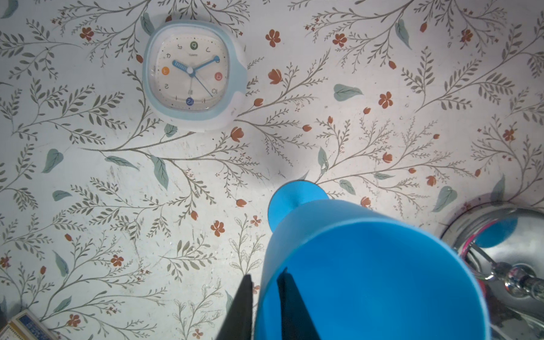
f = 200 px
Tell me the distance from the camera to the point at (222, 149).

Approximately 23.4 cm.

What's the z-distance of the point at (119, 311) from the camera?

The depth is 24.3 cm.

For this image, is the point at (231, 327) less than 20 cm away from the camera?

yes

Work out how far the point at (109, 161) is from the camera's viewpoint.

23.4 cm or so.

